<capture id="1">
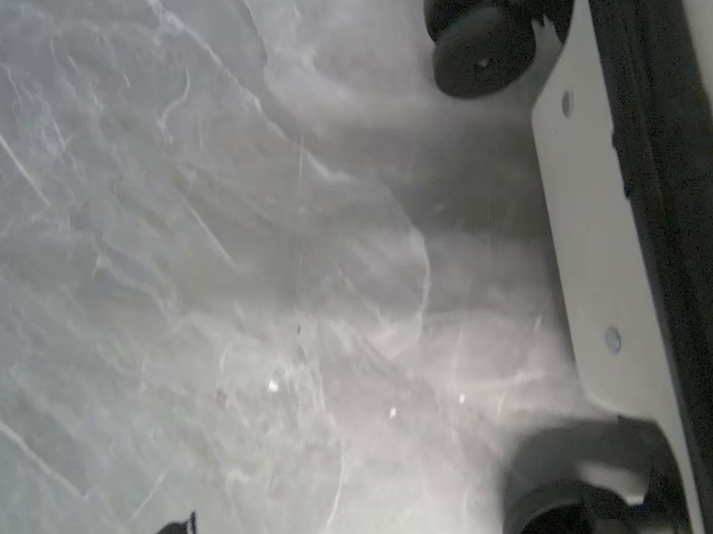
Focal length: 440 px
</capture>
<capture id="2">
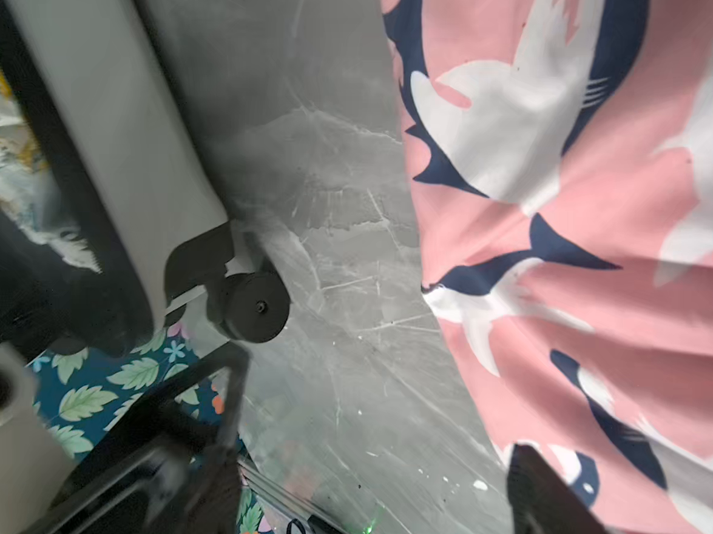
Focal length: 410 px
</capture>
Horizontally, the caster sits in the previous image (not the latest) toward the right.
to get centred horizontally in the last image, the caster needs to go right.
